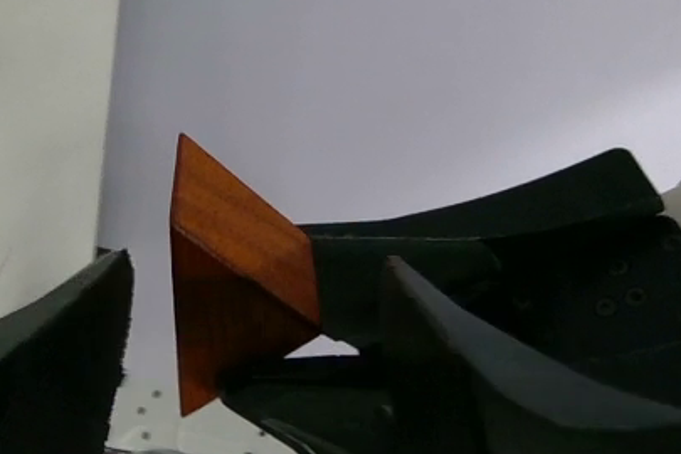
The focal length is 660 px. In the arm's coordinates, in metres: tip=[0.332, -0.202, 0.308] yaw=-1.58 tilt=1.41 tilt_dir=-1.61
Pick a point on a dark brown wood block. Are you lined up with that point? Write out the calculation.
Dark brown wood block: at (242, 273)
Spot straight below the gripper: (250, 258)
Error right in the picture ≈ -0.016 m
Error up in the picture ≈ 0.021 m (as if seen from straight overhead; perspective puts the point's pixel below the landing spot)
Picture right, in the arm's axes = (cos(yaw), sin(yaw)) = (cos(-1.58), sin(-1.58)) = (-0.009, -1.000)
Picture up, in the arm's axes = (-sin(yaw), cos(yaw)) = (1.000, -0.009)
Move = error right × picture right + error up × picture up = -0.016 × (-0.009, -1.000) + 0.021 × (1.000, -0.009) = (0.021, 0.016) m
Goal = tip + move = (0.332, -0.202) + (0.021, 0.016) = (0.353, -0.186) m
Length of the move = √(0.021² + 0.016²) = 0.026 m
Lined up (within 0.02 m)? 0.026 ≥ 0.02, so no
